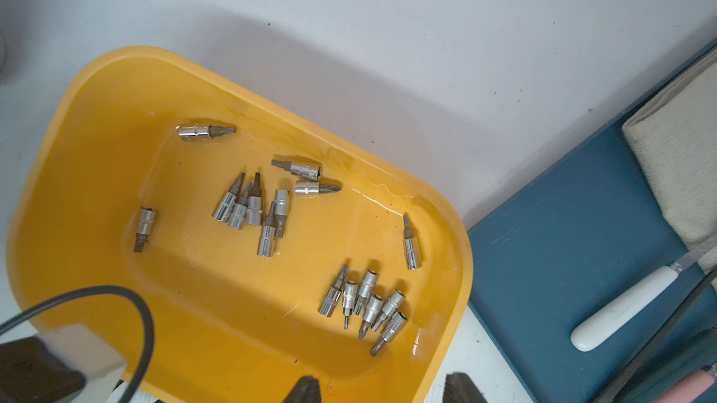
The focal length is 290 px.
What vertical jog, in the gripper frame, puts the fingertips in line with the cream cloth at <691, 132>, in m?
0.048 m up
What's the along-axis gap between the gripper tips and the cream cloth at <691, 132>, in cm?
14.0 cm
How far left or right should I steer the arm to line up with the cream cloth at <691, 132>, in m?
0.225 m to the right
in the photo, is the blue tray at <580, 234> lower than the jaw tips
No
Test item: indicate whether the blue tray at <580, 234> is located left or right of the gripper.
Right
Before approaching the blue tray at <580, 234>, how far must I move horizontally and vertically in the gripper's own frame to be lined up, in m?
0.167 m to the right, 0.022 m down
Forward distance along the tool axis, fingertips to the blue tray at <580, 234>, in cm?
13.1 cm
